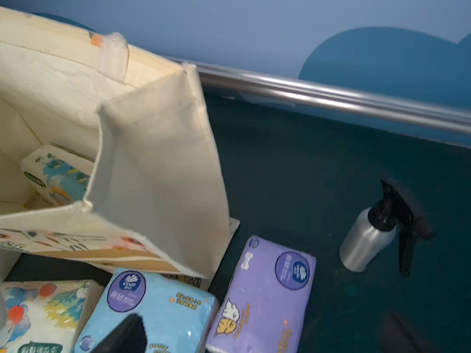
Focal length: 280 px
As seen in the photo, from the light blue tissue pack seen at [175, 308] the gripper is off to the right.
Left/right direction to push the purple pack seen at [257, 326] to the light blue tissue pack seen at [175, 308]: left.
